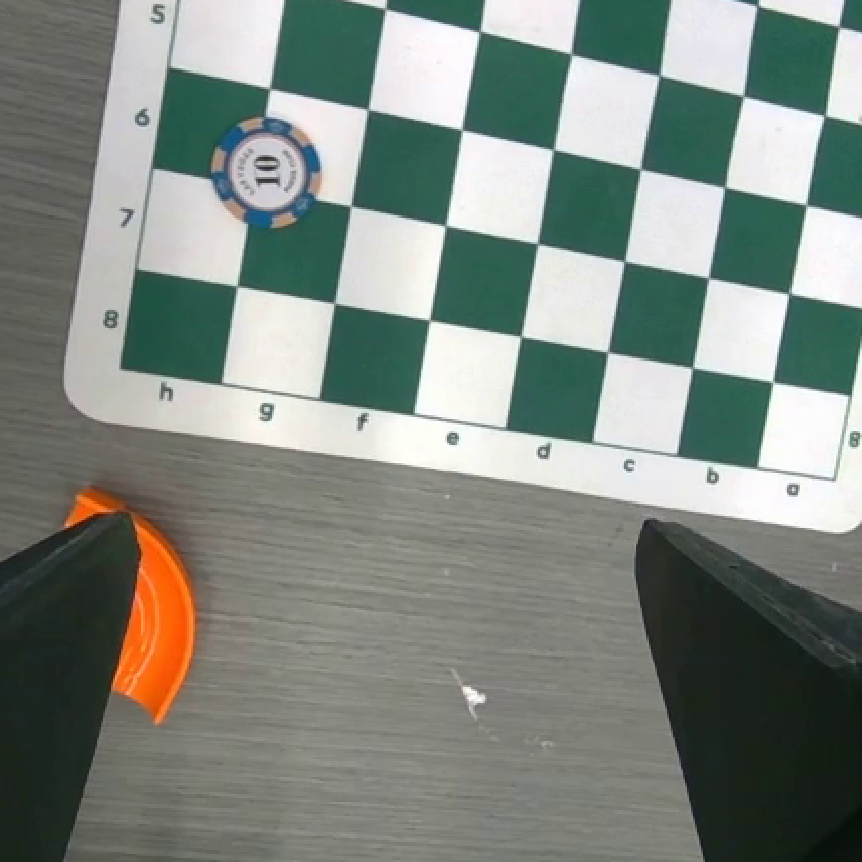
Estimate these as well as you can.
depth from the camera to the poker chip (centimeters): 32
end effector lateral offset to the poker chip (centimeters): left by 5
